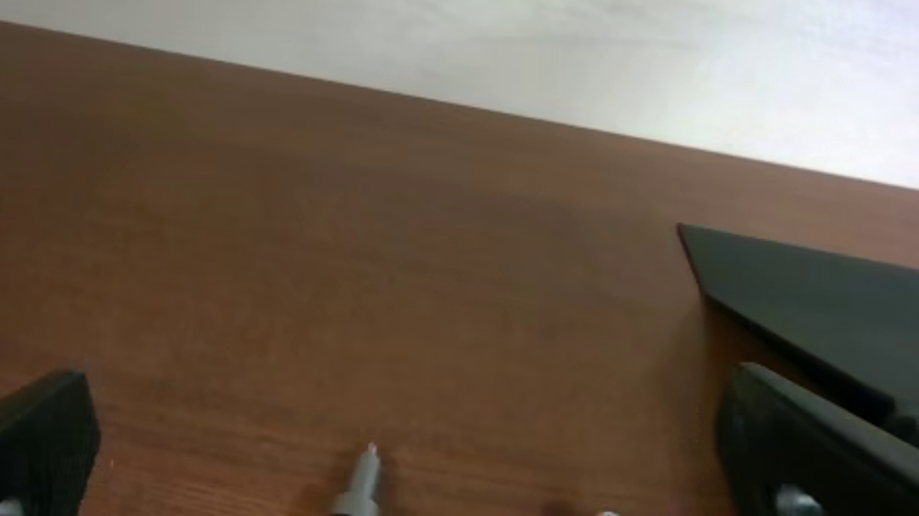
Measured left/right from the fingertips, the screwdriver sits 19 mm left.
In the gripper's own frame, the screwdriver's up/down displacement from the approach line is 146 mm down.
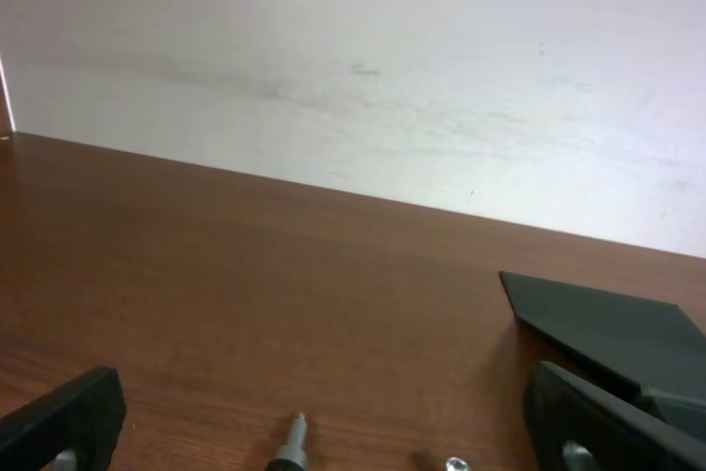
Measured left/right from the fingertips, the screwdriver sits 17 mm left.
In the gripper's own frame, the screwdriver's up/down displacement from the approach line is 146 mm down.
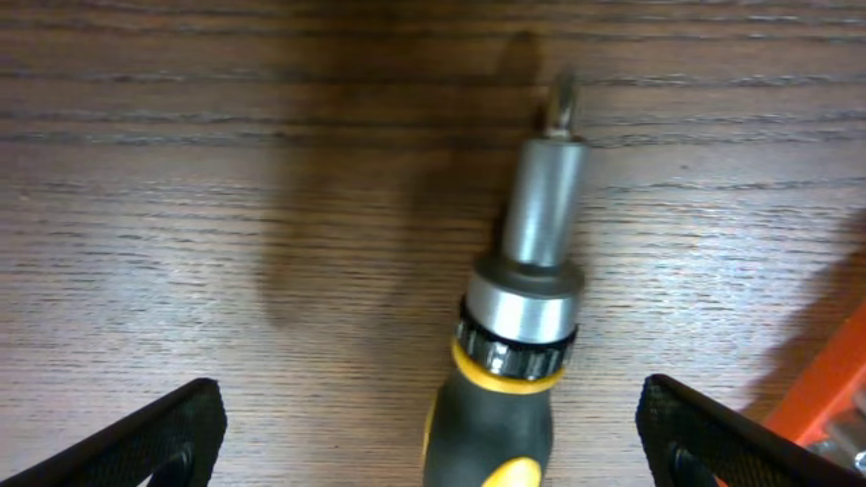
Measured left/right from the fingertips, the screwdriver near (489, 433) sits 13 mm right.
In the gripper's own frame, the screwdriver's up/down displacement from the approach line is 4 mm down.
